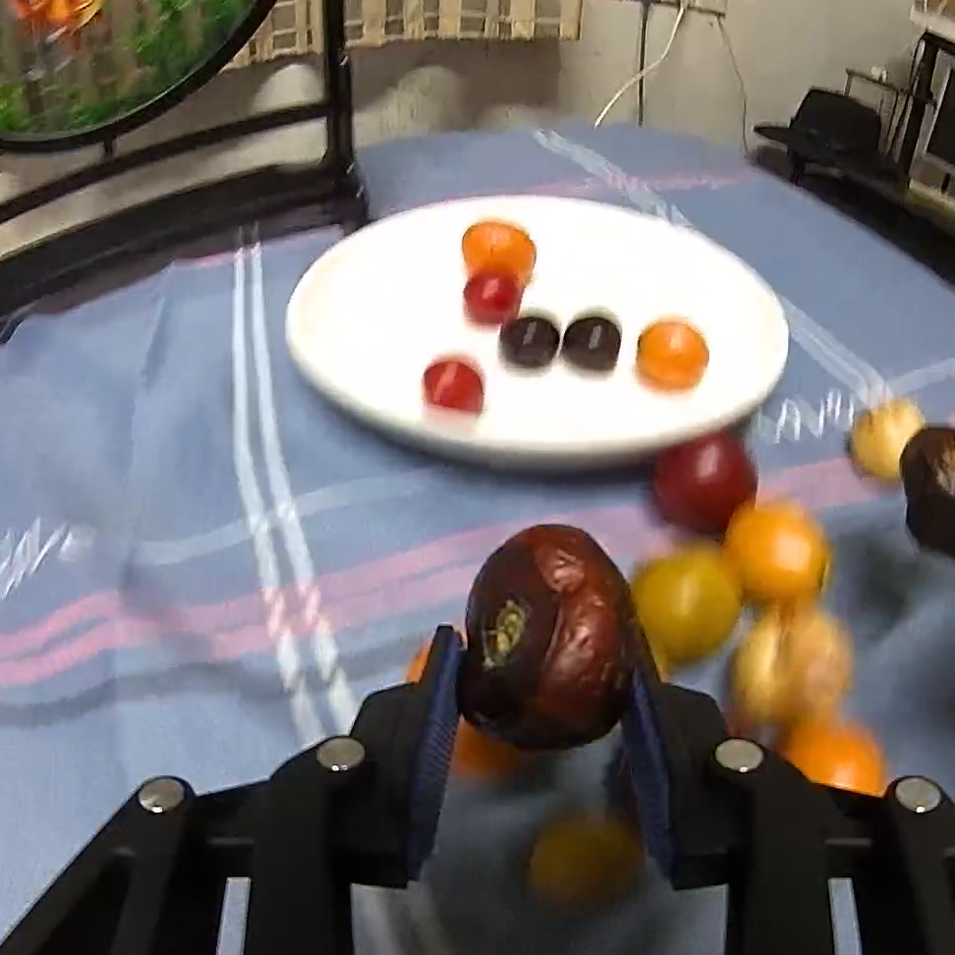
Query: Does the width of the dark brown oval fruit at [549, 615] fall short of 8 cm?
Options: No | Yes
Result: Yes
Query: Getting the white plate at [380, 308] to the orange at [779, 548] means moving it which way on screen, right or left?
Options: right | left
Result: right
Query: Someone wants to drag the dark brown oval fruit at [549, 615] to the white plate at [380, 308]. Do they drag it right or left in the picture?
Options: left | right
Result: left
Query: From the camera's point of view, does the white plate at [380, 308] need to move closer or farther to get to the orange at [779, 548]?
Options: farther | closer
Result: closer
Query: The dark brown oval fruit at [549, 615] is fixed. To meet it, should the orange at [779, 548] go farther from the camera or closer to the camera? Reply with one of those two words.
Options: farther | closer
Result: closer
Query: Down or up in the picture: which way must the white plate at [380, 308] go to end up at the dark brown oval fruit at [549, 615]?
Options: up | down
Result: down
